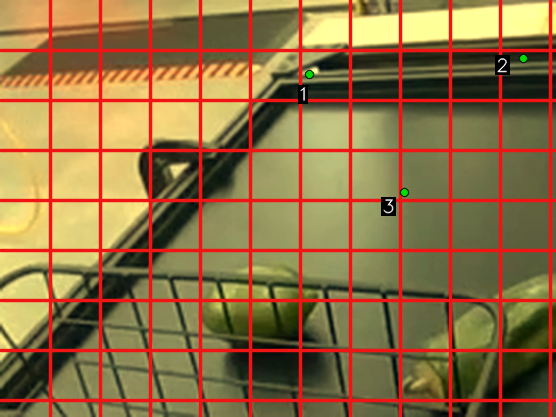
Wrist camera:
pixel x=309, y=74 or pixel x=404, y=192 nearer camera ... pixel x=404, y=192
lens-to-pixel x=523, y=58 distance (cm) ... 76.9
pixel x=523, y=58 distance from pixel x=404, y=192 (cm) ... 20.7
